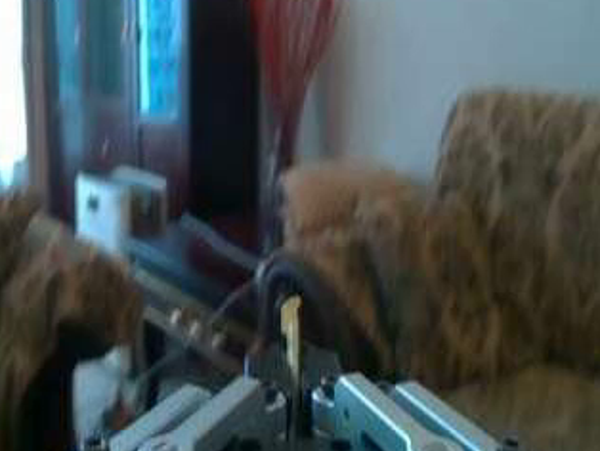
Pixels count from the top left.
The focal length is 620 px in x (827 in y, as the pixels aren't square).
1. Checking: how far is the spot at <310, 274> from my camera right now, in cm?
approximately 157.0 cm
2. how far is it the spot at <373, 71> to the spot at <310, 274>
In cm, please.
approximately 111.8 cm
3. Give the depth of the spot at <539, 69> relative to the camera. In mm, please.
approximately 2040 mm
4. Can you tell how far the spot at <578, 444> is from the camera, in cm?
approximately 135.4 cm
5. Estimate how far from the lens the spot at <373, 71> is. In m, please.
approximately 2.504 m
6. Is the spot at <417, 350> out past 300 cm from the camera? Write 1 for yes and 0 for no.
0
